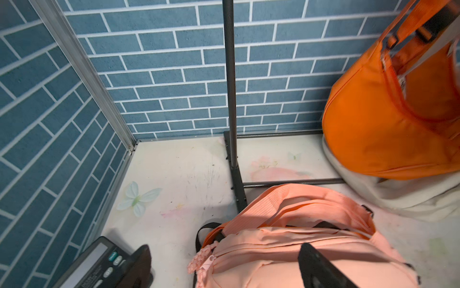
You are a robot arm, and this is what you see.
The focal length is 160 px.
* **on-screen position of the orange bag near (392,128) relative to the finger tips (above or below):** above
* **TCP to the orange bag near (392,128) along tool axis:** 267 mm
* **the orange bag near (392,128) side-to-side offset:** right: 357 mm
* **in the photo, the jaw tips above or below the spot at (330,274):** above
